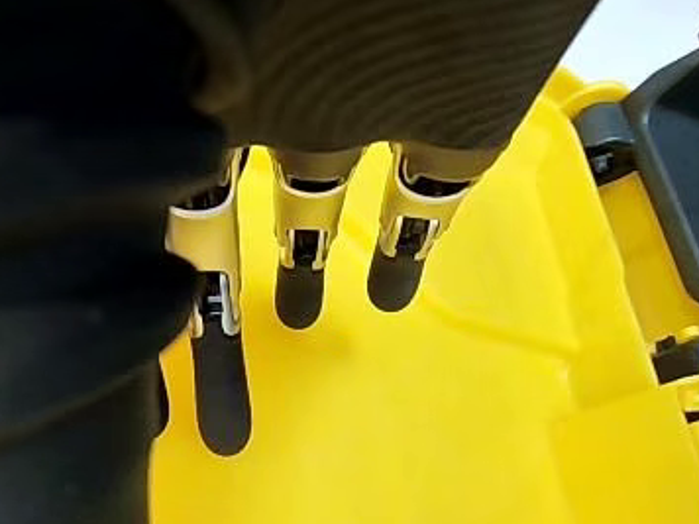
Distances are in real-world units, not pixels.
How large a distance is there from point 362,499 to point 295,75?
0.152m

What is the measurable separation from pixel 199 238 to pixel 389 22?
74mm

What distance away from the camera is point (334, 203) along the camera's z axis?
0.146m

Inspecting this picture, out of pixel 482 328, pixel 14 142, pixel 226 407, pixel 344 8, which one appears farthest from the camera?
pixel 482 328

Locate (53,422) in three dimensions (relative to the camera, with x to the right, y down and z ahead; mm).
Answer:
(-28, 15, 51)

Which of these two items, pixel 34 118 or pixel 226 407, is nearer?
pixel 34 118

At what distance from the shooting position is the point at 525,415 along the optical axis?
0.236m

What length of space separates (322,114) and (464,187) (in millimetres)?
62

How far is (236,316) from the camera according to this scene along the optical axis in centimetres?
15.3

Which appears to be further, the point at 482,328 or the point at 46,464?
the point at 482,328

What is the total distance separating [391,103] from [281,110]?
1.5 centimetres

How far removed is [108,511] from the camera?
0.188 ft

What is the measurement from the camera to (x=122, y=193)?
0.053 meters

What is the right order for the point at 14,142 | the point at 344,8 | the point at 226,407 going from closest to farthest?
the point at 14,142, the point at 344,8, the point at 226,407

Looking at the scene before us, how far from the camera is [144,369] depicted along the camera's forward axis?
0.061m

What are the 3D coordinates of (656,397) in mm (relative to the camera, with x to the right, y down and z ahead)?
(101, 46, 208)

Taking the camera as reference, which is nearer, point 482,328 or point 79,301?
point 79,301

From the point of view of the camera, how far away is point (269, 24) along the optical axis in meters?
0.066

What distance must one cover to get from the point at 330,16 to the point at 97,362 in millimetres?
44

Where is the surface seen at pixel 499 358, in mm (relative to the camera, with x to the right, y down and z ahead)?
(59, 39, 243)

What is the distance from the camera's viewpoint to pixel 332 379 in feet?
0.670

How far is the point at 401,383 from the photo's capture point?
0.711 feet

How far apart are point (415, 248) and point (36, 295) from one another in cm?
12.0
